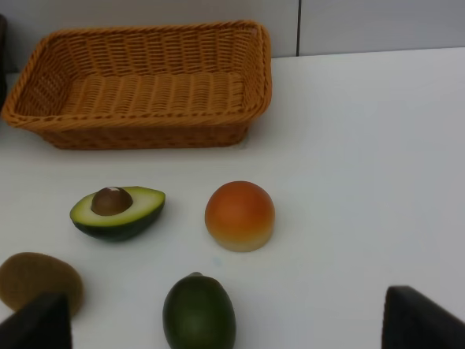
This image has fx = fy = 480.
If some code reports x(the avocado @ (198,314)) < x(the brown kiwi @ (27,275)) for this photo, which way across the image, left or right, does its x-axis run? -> left
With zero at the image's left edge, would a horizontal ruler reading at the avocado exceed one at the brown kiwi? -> yes
